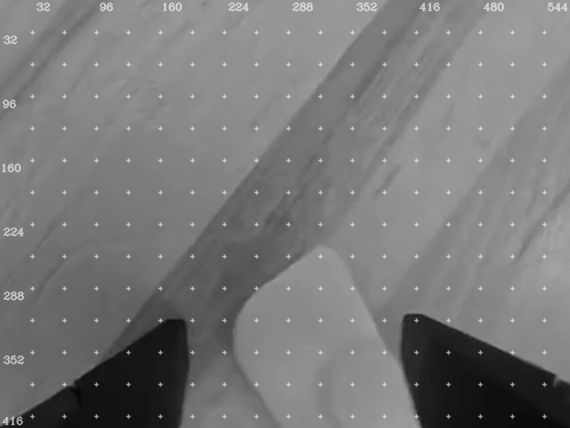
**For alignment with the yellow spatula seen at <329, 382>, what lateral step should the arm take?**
right: 0.8 cm

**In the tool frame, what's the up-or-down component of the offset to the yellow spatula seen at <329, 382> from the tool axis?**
down: 0.7 cm

